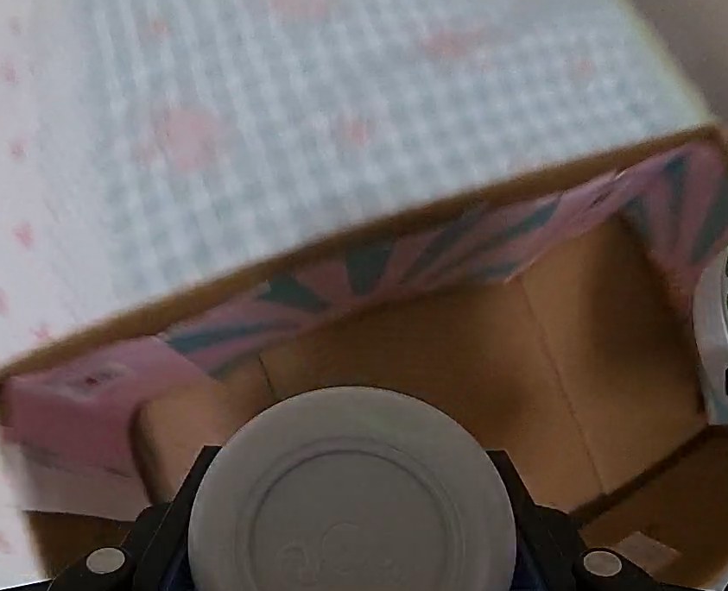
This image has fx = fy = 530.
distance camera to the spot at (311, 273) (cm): 16.5
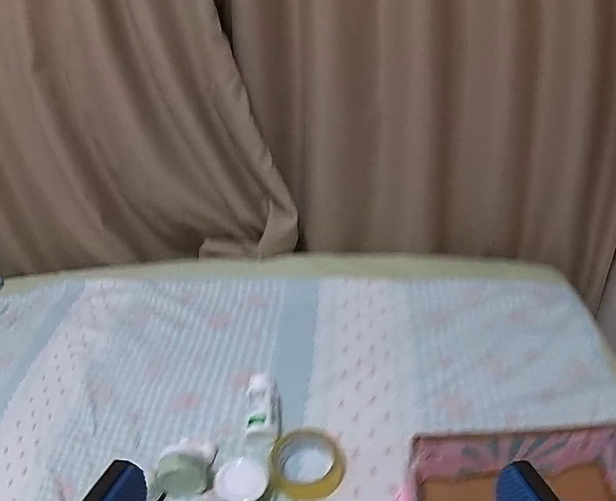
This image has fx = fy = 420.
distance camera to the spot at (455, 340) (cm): 67.2
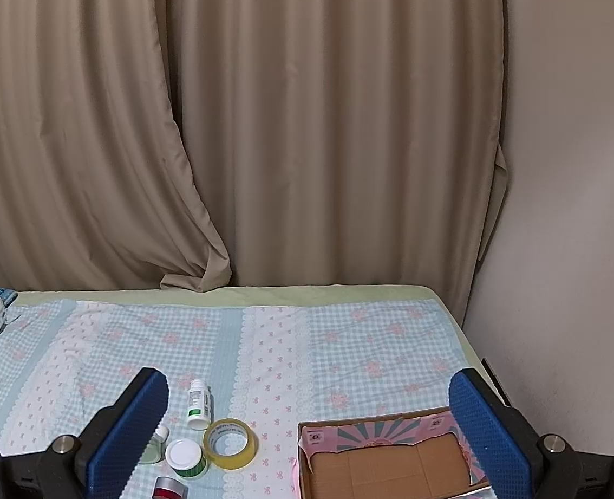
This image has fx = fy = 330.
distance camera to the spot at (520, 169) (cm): 73.9
